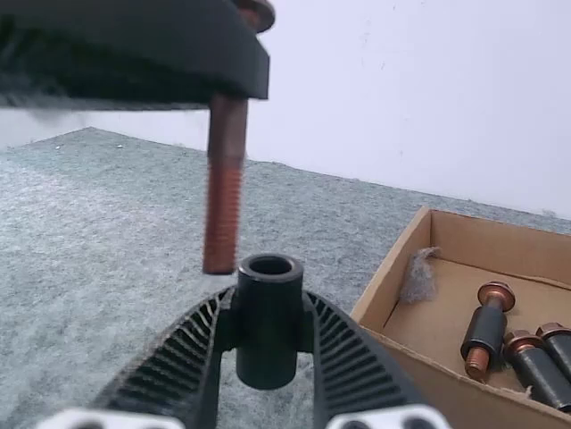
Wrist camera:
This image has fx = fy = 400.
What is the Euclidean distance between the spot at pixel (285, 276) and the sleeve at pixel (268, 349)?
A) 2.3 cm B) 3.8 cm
A
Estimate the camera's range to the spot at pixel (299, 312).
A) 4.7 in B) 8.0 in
A
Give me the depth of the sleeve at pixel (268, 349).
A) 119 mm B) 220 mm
A
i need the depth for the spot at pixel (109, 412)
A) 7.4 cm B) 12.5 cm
A
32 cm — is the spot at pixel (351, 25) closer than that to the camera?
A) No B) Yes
A
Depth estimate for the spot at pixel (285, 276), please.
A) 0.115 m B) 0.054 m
A
